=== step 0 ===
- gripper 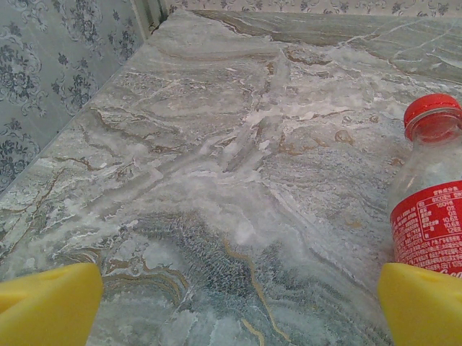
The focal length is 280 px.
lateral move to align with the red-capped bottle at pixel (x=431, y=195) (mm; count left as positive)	-82
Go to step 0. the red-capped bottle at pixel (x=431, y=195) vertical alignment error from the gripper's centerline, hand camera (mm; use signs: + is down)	-12
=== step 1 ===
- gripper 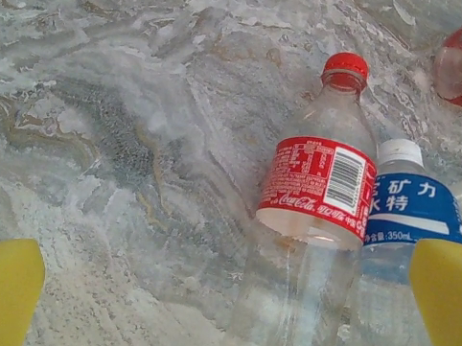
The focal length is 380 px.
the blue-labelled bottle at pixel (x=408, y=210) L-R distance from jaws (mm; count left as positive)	-105
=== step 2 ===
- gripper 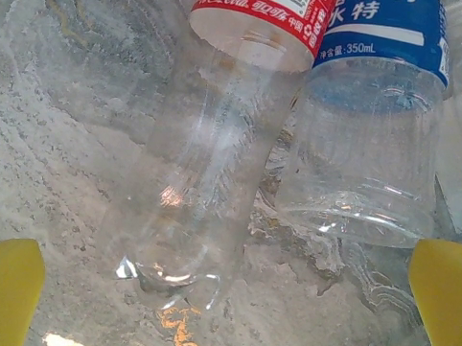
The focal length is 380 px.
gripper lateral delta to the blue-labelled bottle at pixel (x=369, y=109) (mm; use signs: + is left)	-61
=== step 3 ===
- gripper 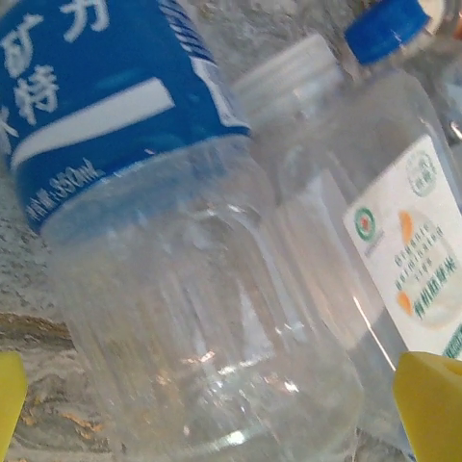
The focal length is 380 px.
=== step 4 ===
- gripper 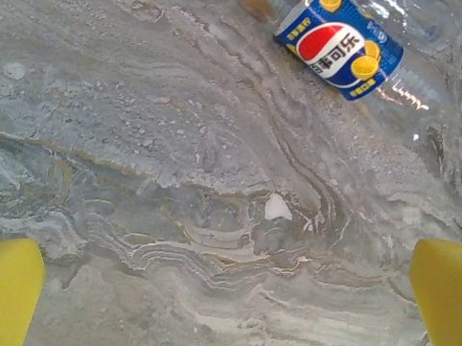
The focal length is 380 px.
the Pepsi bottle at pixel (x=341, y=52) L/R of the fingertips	right
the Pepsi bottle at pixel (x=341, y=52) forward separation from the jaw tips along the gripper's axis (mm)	184
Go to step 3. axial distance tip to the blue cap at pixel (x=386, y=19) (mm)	110
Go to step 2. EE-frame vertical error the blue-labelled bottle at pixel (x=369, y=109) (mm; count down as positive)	-7
